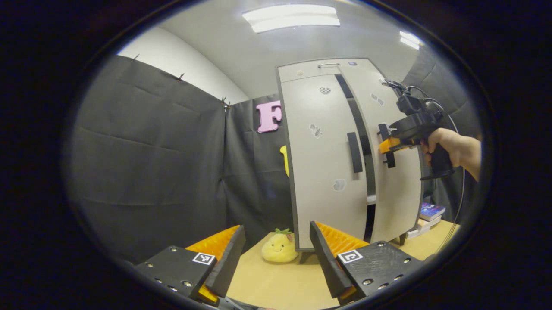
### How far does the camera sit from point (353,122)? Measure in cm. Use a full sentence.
Looking through the camera, point (353,122) is about 43.0 centimeters away.

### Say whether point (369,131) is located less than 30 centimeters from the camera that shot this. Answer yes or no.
no

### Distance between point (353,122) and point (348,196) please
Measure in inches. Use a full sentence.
Between point (353,122) and point (348,196), the distance is 11.7 inches.

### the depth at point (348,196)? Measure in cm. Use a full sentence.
The range from the camera to point (348,196) is 40.5 centimeters.

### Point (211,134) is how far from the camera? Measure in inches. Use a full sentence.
Relative to the camera, point (211,134) sits at a depth of 42.0 inches.

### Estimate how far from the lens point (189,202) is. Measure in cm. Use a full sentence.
In this image, the depth of point (189,202) is roughly 72.4 centimeters.

